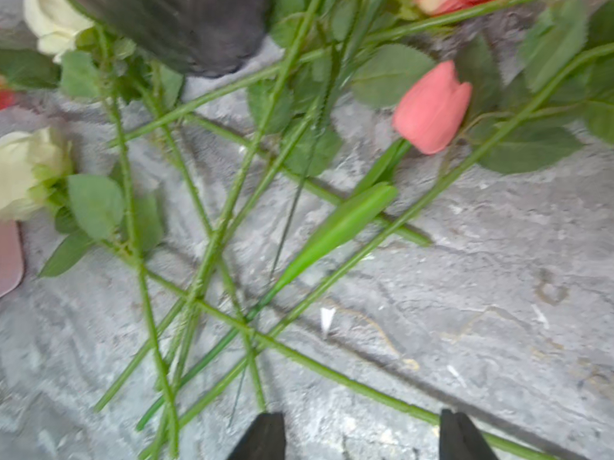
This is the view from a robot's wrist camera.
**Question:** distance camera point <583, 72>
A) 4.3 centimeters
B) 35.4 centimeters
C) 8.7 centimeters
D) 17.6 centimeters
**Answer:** D) 17.6 centimeters

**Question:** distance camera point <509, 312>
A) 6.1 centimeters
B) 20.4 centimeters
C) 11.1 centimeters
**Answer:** B) 20.4 centimeters

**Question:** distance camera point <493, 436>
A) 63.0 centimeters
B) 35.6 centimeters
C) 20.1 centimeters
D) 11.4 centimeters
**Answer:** C) 20.1 centimeters

